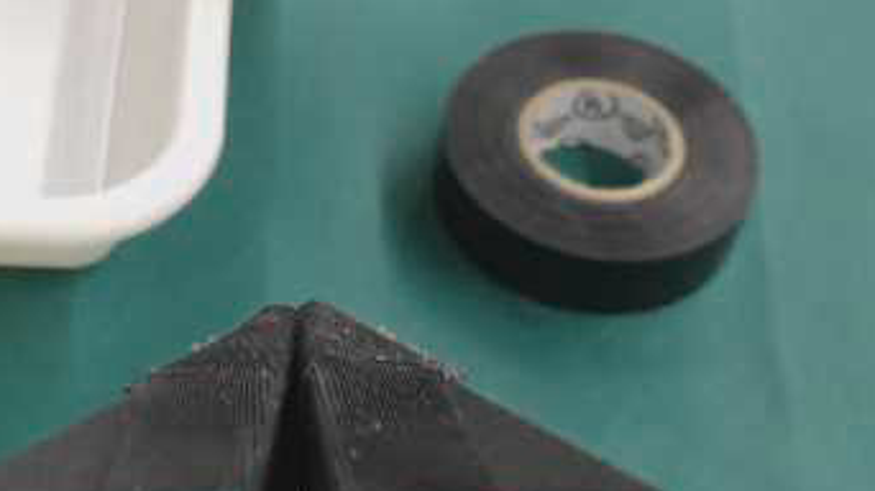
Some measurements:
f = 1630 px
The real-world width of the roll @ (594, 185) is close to 6.0 cm.
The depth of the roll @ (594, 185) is 32.9 cm.
